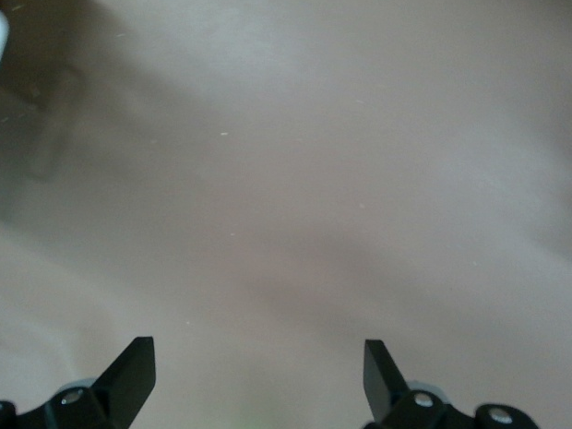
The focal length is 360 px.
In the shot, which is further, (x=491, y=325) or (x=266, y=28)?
(x=491, y=325)

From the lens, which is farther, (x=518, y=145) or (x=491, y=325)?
(x=491, y=325)

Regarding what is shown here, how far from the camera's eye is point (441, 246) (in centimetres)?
52.4

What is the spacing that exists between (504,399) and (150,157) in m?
0.680

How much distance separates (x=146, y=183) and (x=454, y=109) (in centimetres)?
44.6

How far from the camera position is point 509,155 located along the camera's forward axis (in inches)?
19.18

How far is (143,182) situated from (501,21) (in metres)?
0.528

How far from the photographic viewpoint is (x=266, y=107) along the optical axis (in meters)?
0.493

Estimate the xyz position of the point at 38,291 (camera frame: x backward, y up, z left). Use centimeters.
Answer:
(-58.2, -12.6, 40.8)

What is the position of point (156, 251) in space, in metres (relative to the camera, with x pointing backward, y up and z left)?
(-0.553, -0.057, 0.201)

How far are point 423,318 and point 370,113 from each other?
0.323 meters

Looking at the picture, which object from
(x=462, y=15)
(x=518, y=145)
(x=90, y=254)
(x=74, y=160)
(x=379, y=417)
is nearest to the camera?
(x=379, y=417)

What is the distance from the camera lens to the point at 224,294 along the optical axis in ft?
1.849

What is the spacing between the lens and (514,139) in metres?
0.482

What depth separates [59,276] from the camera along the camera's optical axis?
1.881 feet

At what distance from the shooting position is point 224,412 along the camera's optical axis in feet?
2.026

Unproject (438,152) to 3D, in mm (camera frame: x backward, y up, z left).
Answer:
(-493, 85, -211)

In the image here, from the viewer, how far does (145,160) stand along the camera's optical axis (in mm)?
520

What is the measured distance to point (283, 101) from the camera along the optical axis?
19.27 inches

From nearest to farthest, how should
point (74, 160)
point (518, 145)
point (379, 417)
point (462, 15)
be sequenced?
point (379, 417) < point (462, 15) < point (518, 145) < point (74, 160)

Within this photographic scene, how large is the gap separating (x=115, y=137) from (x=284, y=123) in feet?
0.804

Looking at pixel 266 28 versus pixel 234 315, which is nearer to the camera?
pixel 266 28

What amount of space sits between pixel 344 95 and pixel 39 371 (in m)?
0.689
